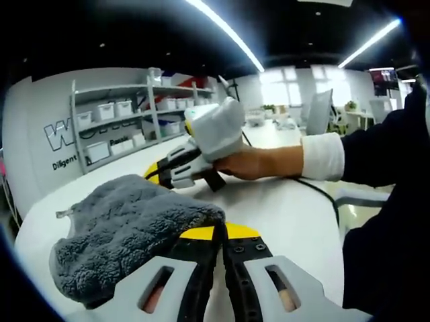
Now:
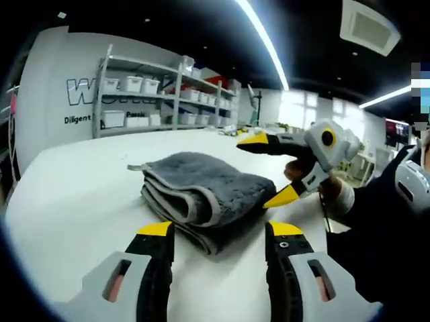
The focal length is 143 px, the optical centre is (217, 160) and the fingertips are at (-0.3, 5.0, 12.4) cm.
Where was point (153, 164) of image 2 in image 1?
[77, 206]
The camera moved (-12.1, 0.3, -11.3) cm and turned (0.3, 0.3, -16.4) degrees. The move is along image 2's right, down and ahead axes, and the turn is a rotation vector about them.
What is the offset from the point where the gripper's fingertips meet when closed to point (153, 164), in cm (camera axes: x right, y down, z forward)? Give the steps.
Same point in image 1: (77, 206)
Lens distortion: too large to triangulate
Estimated depth ≈ 23.3 cm
Right of the camera ≈ -11.3 cm
Down from the camera ≈ 0.7 cm
From the fingertips = (right, down, depth) − fingertips = (-11.3, 0.7, 23.3) − (-0.3, 5.0, 12.4) = (-11.0, -4.3, 10.9) cm
Between the fingers? no
